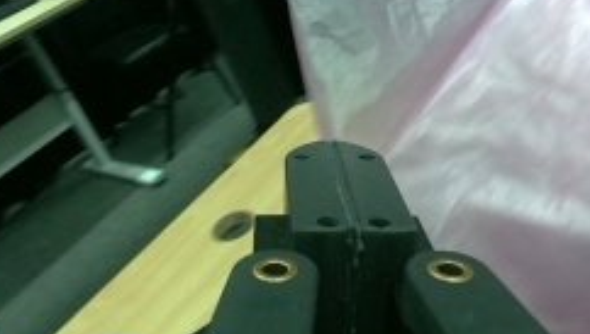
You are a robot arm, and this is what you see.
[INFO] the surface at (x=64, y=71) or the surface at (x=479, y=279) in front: the surface at (x=479, y=279)
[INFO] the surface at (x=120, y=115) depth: 2.40 m
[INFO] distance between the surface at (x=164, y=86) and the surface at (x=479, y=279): 2.59 m
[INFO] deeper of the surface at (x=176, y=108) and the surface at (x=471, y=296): the surface at (x=176, y=108)
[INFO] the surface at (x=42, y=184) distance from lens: 2.25 m
